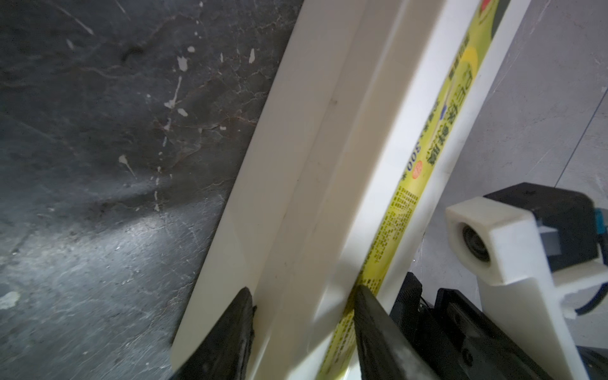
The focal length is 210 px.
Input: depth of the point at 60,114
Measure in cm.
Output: 7.5 cm
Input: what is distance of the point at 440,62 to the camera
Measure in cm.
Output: 6.6 cm
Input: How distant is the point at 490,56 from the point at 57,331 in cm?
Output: 23.4 cm
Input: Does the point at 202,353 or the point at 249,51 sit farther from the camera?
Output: the point at 249,51
